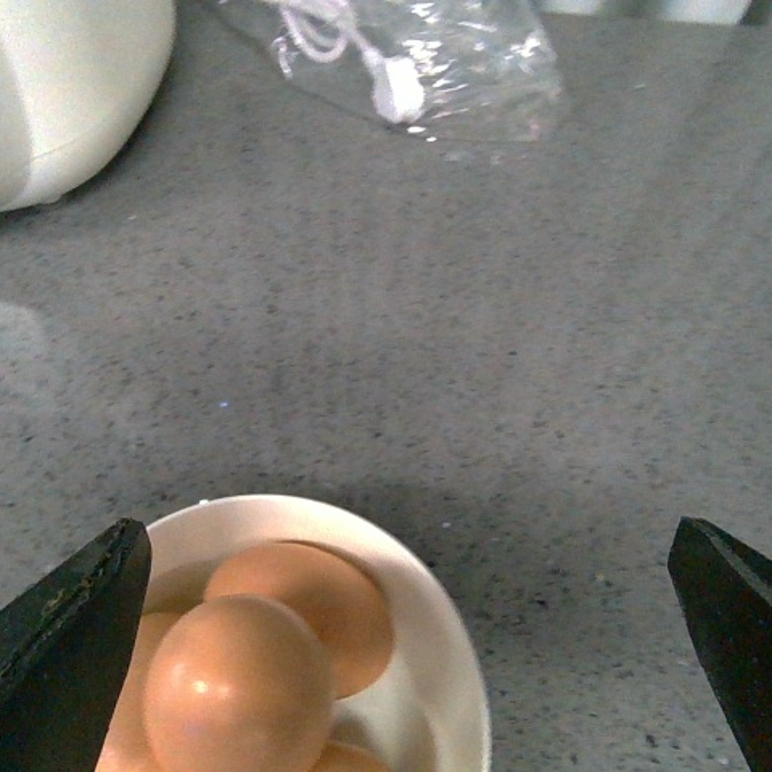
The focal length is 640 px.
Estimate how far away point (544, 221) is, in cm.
32.4
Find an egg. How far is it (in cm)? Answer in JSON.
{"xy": [240, 684], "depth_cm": 12.8}
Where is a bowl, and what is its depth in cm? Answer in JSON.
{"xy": [422, 716], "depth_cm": 17.9}
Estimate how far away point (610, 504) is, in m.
0.238
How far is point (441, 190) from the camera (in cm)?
33.6
